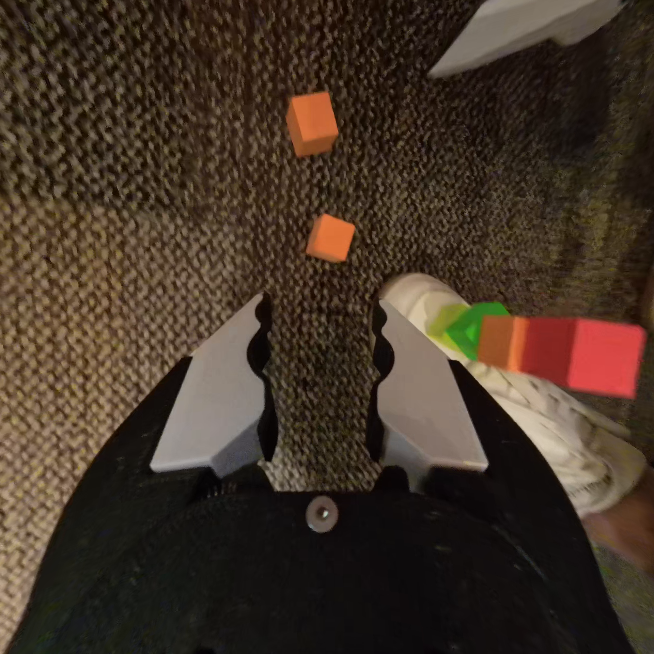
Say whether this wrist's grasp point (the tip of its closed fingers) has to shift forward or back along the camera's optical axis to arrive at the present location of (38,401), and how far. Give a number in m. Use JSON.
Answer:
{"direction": "forward", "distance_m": 0.026}

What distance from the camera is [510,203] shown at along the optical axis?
0.266m

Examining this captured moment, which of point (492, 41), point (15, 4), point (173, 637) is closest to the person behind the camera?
point (173, 637)

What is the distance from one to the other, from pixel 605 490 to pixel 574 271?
23.1cm

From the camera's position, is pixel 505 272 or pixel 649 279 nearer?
pixel 505 272

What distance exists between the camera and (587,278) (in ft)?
1.024

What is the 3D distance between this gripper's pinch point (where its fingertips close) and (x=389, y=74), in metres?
0.198

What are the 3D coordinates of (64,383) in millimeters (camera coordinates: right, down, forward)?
(-173, 37, 181)

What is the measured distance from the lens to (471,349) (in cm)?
15.8

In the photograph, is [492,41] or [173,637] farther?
[492,41]

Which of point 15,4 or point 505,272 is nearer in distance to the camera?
point 15,4

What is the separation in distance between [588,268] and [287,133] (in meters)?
0.352

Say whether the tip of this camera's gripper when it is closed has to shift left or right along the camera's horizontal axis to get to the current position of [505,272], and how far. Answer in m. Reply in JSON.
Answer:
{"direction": "right", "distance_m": 0.181}

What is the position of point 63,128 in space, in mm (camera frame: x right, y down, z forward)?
(-155, -117, 162)

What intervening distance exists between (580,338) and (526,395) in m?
0.117

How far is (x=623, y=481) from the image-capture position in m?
0.176

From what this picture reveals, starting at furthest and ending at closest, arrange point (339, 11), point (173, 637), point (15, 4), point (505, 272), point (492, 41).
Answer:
point (505, 272), point (339, 11), point (15, 4), point (492, 41), point (173, 637)

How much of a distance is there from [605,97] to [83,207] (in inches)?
18.76

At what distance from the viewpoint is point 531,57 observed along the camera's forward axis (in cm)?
24.8

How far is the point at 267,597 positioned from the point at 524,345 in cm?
13.1

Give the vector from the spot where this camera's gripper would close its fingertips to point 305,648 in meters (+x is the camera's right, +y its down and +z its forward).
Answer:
(-0.003, 0.058, -0.116)

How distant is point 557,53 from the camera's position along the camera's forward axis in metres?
0.256

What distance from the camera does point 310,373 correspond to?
23.2 centimetres

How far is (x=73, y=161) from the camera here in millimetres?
166

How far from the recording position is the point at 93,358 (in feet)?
0.603

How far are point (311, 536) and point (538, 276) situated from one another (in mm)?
345

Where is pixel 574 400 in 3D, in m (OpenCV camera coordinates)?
(0.183, 0.054, 0.203)
